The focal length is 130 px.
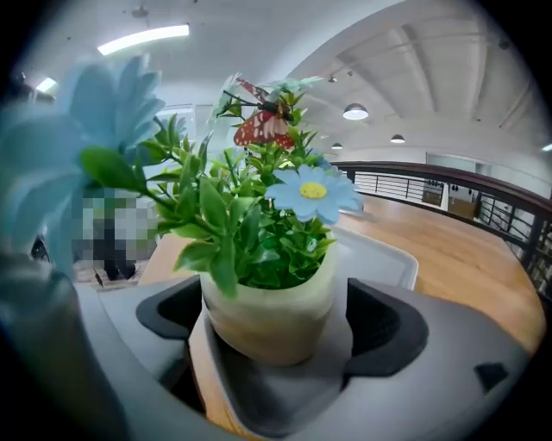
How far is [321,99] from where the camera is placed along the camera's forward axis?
3404 millimetres

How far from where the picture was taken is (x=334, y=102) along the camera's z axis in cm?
354.2

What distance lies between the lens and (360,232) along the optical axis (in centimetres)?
29.1

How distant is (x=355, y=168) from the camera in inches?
34.49

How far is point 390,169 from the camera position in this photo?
0.64m

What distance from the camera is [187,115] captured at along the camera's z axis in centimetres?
179.6

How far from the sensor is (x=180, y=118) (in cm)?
175.9
